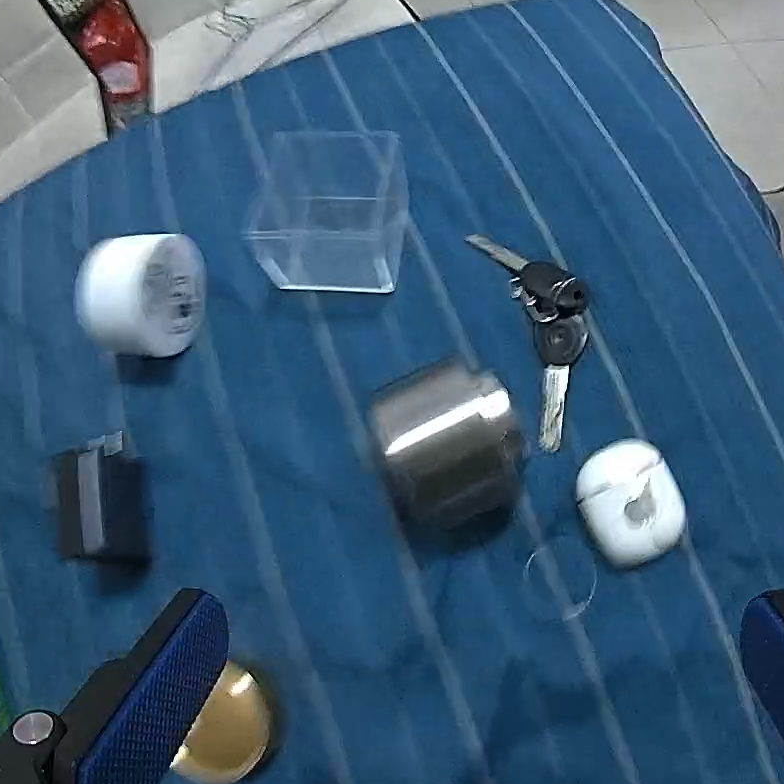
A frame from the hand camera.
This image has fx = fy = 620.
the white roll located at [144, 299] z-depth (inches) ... 11
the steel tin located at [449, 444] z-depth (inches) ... 10
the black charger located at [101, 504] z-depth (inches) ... 10
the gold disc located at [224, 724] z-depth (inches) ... 10
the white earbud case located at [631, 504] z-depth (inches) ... 11
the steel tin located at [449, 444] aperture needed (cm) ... 6
